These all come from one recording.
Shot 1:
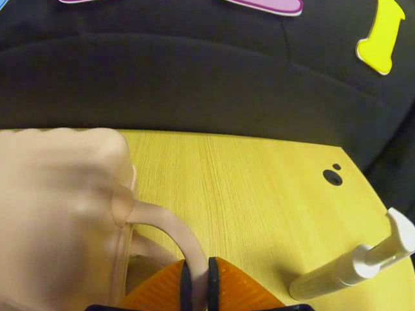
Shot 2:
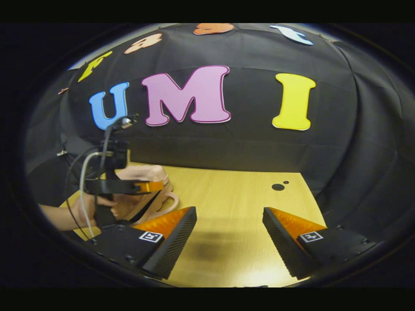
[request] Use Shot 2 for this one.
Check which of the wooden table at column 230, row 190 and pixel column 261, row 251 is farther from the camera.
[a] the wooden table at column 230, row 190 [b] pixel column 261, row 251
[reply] a
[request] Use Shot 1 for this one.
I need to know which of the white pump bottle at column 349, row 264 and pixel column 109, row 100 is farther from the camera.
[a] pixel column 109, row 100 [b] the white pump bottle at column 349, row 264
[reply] a
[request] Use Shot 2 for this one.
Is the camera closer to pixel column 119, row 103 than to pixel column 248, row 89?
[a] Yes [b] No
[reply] b
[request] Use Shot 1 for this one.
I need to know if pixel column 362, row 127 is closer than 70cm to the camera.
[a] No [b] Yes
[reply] b
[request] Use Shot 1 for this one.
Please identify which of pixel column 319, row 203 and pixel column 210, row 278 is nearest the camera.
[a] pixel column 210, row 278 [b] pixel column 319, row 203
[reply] a
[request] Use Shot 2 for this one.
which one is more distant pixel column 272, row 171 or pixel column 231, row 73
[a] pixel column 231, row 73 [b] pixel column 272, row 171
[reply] b
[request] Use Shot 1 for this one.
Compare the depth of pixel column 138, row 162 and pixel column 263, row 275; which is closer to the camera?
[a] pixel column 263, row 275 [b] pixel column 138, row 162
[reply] a
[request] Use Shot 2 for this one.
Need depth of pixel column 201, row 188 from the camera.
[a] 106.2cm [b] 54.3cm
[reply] b
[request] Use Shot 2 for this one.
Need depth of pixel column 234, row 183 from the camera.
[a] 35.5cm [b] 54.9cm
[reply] b
